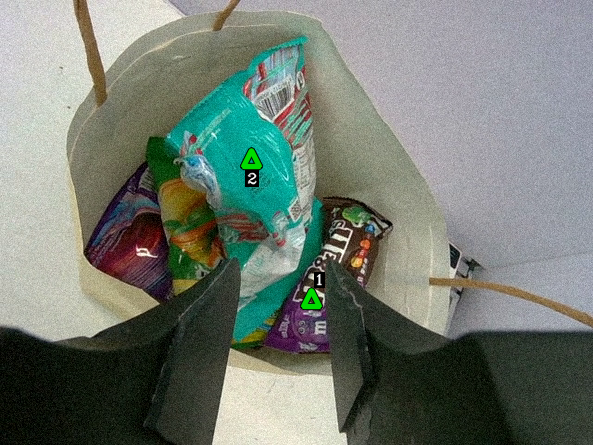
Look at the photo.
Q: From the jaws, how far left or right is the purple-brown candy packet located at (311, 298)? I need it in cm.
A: 1.6 centimeters to the right
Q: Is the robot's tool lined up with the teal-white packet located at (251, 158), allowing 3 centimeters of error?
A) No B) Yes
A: B)
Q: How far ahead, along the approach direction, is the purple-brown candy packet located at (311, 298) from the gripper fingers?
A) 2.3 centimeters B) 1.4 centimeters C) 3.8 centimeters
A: C)
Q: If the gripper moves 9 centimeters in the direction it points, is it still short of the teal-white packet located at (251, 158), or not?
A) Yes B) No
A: B)
